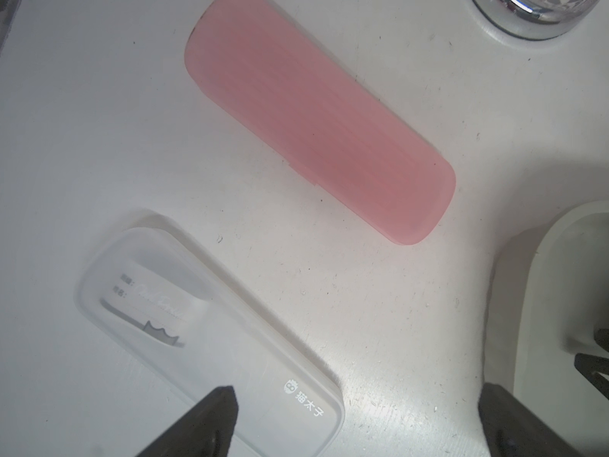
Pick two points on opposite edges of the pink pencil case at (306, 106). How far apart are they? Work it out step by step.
Actual span: about 25.7 cm
Edges: (201, 17), (440, 219)
Span in pixels = sqrt((440 - 201)^2 + (219 - 17)^2) = 313 px
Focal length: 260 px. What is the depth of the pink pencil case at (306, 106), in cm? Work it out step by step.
Depth = focal length * actual span / span in pixels = 260 * 25.7 / 313 = 21.3 cm
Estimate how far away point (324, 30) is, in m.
0.22
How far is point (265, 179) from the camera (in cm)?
21.8
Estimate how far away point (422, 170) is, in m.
0.23
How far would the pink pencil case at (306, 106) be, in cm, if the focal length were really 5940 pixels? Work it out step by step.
Depth = focal length * actual span / span in pixels = 5940 * 25.7 / 313 = 487.7 cm
